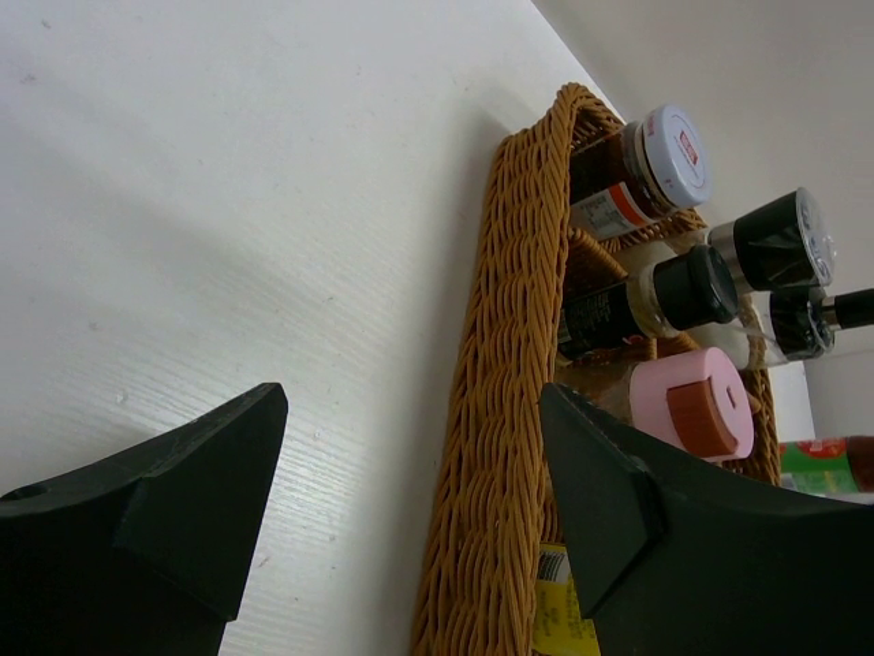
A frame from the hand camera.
**Question:** How far do the fingertips need to slide left or right to match up with the jar seen at (645, 171), in cm? Answer in JSON. Positive means right.
**Answer:** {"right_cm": 12.7}

**Question:** By how much, and which way, is the wicker tray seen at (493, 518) off to the side of the gripper, in cm? Answer in JSON. Count right as positive.
**Answer:** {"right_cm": 3.1}

**Question:** How far are you from the small bottle seen at (684, 293)? Measure from the fingertips. Report lengths in cm. Answer in JSON.
**Answer:** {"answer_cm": 17.0}

